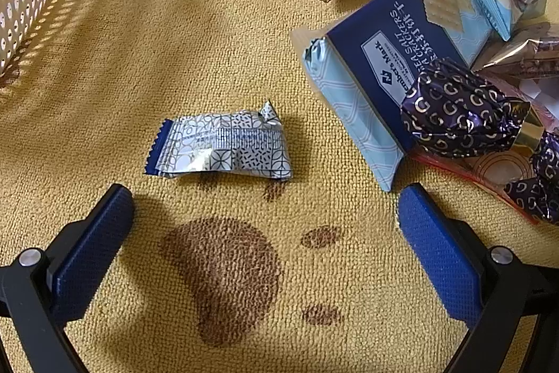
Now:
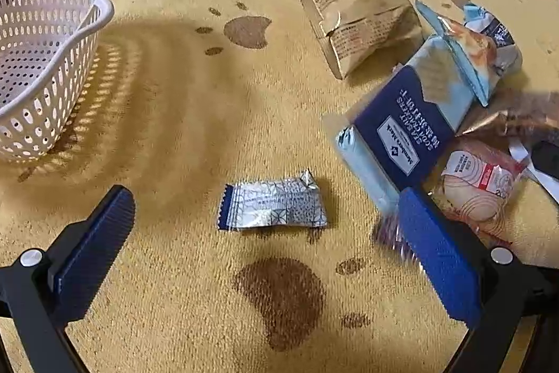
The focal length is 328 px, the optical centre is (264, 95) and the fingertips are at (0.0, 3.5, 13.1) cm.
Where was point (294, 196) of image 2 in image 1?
[243, 133]
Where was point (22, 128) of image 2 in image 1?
out of view
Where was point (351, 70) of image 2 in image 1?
out of view
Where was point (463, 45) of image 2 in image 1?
out of view
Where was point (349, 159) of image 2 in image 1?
[327, 92]
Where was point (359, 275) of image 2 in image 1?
[333, 250]
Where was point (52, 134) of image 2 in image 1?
out of view
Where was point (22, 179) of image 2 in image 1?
out of view
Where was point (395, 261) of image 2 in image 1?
[386, 233]
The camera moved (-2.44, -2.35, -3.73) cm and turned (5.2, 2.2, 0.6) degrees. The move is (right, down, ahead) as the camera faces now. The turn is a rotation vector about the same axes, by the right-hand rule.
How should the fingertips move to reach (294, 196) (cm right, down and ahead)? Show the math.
Same point in image 1: (243, 133)
Lens distortion: small
Without the rotation = (243, 133) rotated by (-5.2, -2.2, -0.6) degrees = (230, 164)
Parallax in x = 230 − 294 = -64 px
Pixels from centre = 230 − 264 = -34 px
Depth = (focal length × move right − pixels from centre × move ahead) / parallax = (328 × (-2.44) − (-34) × (-3.73)) / (-64) = (-800.32 − 126.82) / (-64) = -927.14 / (-64) = 14.5 cm
Right of the camera = (x − centre x) × depth / focal length = (294 − 264) × 14.5 / 328 = 1.3 cm
Down from the camera = (y − centre y) × depth / focal length = (196 − 95) × 14.5 / 328 = 4.5 cm
Offset = (right, down, depth) − fingertips = (1.3, 4.5, 14.5) − (0.0, 3.5, 13.1) = (1.3, 1.0, 1.4) cm
Would the fingertips close on that exact spot? maybe
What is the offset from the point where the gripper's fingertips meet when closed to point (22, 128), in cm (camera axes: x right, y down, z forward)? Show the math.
Same point in image 1: out of view, so can't triangulate
Depth by eye ≈ 12.1 cm
Right of the camera ≈ -11.3 cm
Down from the camera ≈ 1.5 cm
Offset = (right, down, depth) − fingertips = (-11.3, 1.5, 12.1) − (0.0, 3.5, 13.1) = (-11.3, -2.0, -1.0) cm
Would the fingertips close on that exact spot? no
